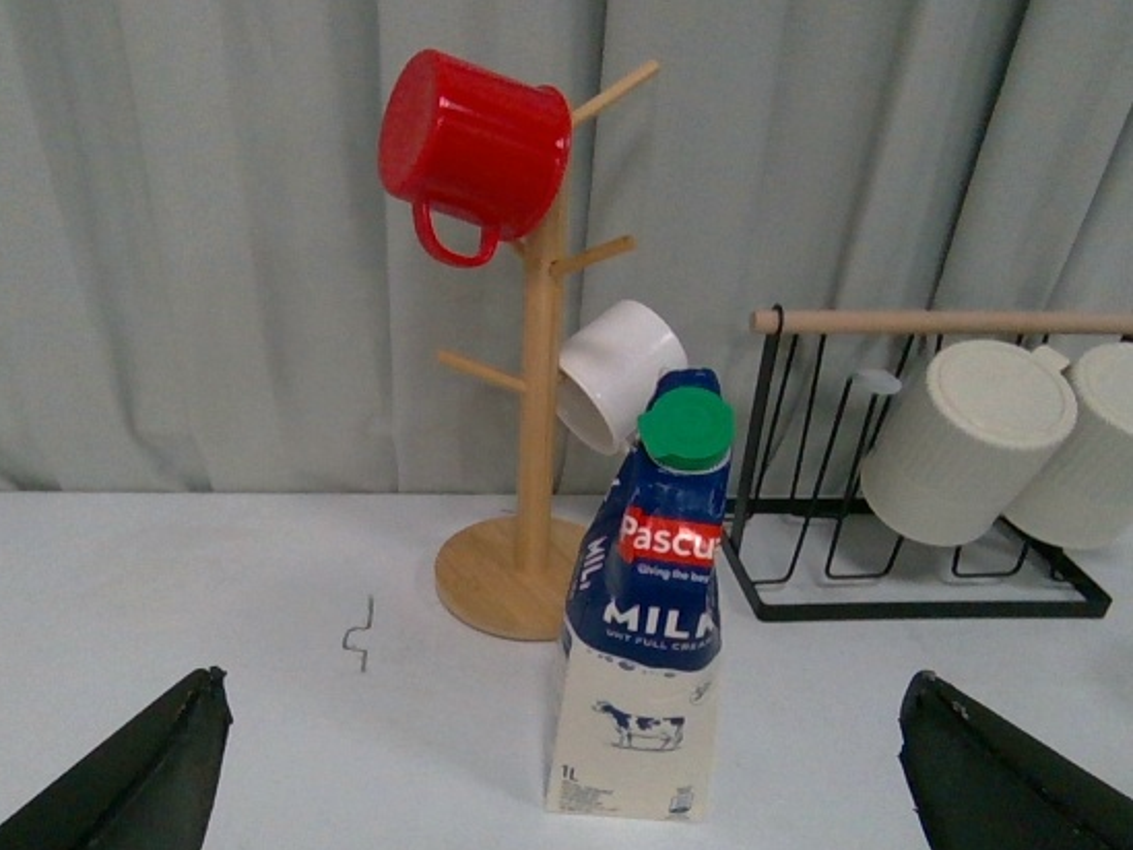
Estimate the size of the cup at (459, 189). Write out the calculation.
Physical span ≈ 8.5 cm
Edge pixels: (437, 258), (497, 73)
Span in pixels = √((497 - 437)² + (258 - 73)²) = 194 px
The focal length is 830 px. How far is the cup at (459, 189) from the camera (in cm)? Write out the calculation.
Depth = focal length · physical span / span in pixels = 830 · 8.5 / 194 = 36.4 cm
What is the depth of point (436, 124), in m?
0.35
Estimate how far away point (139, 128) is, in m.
0.47
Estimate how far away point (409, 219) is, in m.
0.50
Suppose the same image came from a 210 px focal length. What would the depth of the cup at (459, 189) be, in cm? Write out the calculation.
Depth = focal length · physical span / span in pixels = 210 · 8.5 / 194 = 9.2 cm
